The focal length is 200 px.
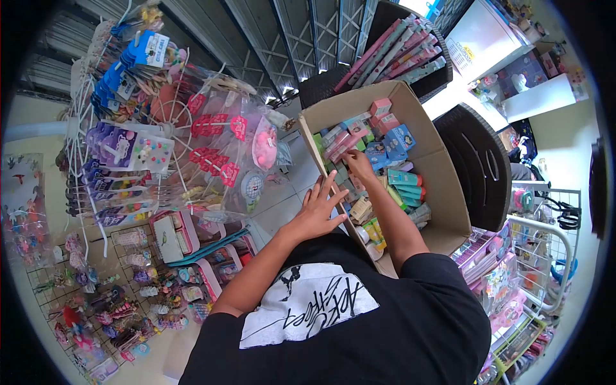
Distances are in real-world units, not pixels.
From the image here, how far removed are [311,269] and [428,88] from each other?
67.5 centimetres

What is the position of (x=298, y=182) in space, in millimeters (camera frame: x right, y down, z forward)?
(-39, -41, 1391)

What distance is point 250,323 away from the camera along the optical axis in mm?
230

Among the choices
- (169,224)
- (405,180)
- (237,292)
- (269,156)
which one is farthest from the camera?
(169,224)

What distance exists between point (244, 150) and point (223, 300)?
0.33 meters

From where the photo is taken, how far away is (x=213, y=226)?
1064 mm

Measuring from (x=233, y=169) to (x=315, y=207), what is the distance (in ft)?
0.66

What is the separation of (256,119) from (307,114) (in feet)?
0.51

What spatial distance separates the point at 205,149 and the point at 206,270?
66.8 cm

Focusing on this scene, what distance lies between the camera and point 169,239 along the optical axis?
2.399ft

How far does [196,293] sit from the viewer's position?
2.505 ft

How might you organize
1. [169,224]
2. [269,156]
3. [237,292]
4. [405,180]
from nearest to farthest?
1. [237,292]
2. [269,156]
3. [405,180]
4. [169,224]

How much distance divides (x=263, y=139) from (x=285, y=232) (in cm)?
21.3

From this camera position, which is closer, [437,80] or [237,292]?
[237,292]

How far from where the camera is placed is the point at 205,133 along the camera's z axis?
366 millimetres

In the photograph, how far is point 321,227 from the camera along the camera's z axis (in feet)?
1.40

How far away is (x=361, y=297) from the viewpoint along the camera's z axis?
0.741 feet

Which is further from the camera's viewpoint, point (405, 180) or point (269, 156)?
point (405, 180)

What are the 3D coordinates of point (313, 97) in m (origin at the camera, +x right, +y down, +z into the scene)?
(0.046, -0.440, 0.889)

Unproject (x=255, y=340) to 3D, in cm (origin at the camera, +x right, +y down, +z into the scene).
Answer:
(-6.2, 19.6, 19.4)

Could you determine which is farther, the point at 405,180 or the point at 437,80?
the point at 405,180

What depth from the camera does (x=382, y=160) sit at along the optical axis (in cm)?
68.3

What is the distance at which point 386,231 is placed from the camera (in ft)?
1.43
